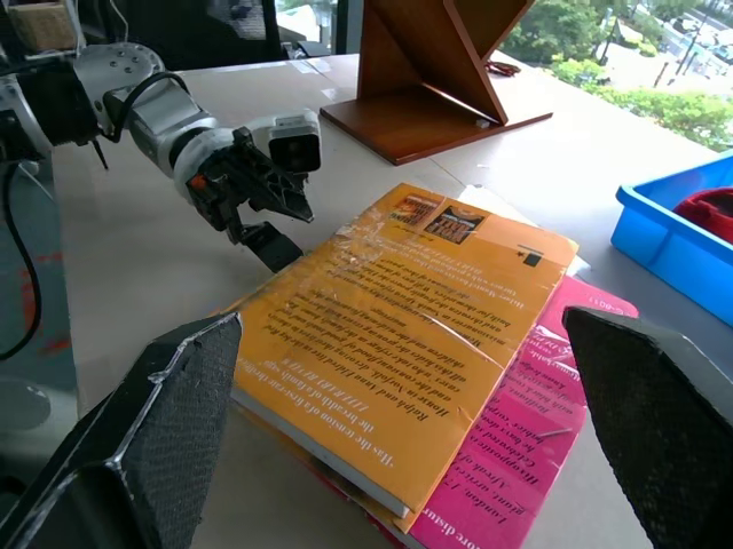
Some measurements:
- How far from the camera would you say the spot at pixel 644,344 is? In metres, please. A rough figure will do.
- 0.07 metres
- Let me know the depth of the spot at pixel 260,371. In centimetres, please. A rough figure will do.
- 24 centimetres
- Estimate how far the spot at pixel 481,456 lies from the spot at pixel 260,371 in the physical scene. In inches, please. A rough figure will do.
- 5 inches
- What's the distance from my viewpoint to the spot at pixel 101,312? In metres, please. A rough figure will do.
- 0.32 metres
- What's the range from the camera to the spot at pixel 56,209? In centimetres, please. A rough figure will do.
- 41 centimetres
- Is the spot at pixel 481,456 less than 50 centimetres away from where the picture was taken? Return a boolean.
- true
